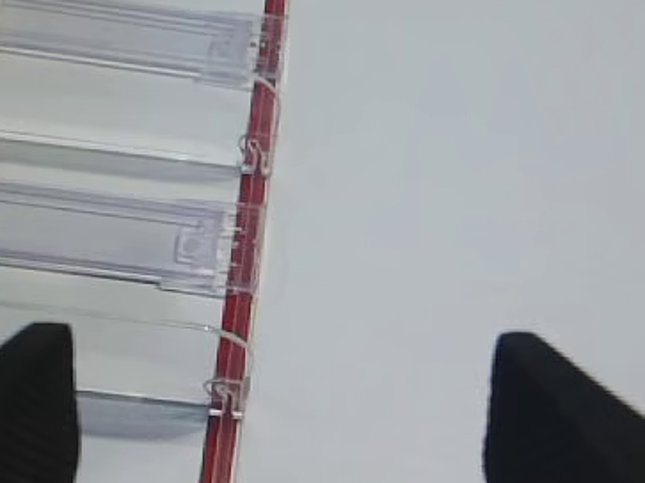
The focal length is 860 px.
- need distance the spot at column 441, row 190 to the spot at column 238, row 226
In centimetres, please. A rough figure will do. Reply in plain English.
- Straight-line distance, the spot at column 441, row 190 to the spot at column 238, row 226: 9 cm.
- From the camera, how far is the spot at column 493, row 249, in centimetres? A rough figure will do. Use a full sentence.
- Relative to the camera, the spot at column 493, row 249 sits at a depth of 35 cm.
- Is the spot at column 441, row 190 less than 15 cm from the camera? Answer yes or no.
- No
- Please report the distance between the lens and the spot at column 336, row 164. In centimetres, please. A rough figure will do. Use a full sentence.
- The spot at column 336, row 164 has a depth from the camera of 37 cm.
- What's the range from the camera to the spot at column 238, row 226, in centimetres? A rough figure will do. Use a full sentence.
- The camera is separated from the spot at column 238, row 226 by 34 cm.
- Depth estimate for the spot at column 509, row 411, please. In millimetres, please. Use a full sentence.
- In camera coordinates, the spot at column 509, row 411 has a depth of 114 mm.
